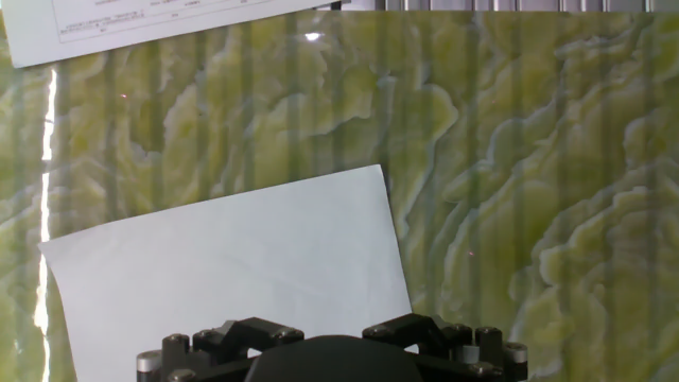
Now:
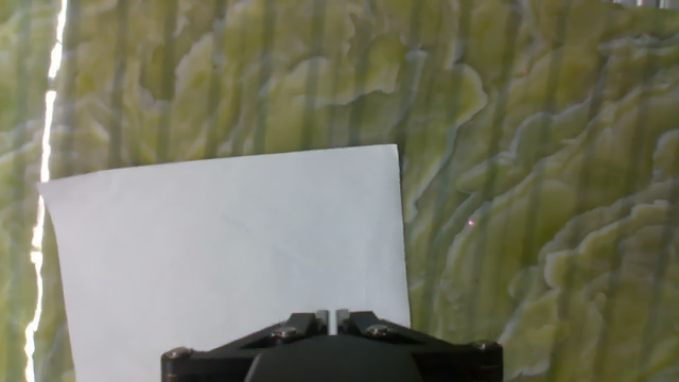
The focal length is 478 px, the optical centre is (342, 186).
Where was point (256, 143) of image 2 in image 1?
[246, 181]
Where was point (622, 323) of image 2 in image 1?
[624, 311]
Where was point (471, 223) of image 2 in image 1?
[462, 231]
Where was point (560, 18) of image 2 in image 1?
[514, 31]
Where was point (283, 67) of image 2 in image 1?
[264, 107]
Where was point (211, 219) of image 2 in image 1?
[210, 259]
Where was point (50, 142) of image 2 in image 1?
[48, 204]
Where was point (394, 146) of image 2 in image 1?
[377, 167]
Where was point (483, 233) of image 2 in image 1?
[475, 240]
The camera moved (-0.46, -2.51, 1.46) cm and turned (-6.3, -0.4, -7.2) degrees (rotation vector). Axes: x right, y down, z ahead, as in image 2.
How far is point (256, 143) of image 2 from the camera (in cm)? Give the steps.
Match in image 1: (246, 181)
Lens distortion: small
Corrected for the turn = (246, 181) rotated by (6.3, 0.4, 7.2) degrees = (253, 116)
Shift in y = 116 - 143 = -27 px
Pixels from centre = 116 - 186 = -70 px
Depth = (focal length * move down - pixels from centre * move ahead) / shift = (478 * (-2.51) - (-70) * 1.46) / (-27) = (-1199.78 - (-102.2)) / (-27) = -1097.58 / (-27) = 40.7 cm
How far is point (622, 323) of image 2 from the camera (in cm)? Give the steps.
Match in image 1: (624, 311)
Lens distortion: small
Corrected for the turn = (624, 311) rotated by (6.3, 0.4, 7.2) degrees = (607, 290)
Shift in y = 290 - 323 = -33 px
Pixels from centre = 290 - 186 = 104 px
Depth = (focal length * move down - pixels from centre * move ahead) / shift = (478 * (-2.51) - 104 * 1.46) / (-33) = (-1199.78 - 151.84) / (-33) = -1351.62 / (-33) = 41.0 cm
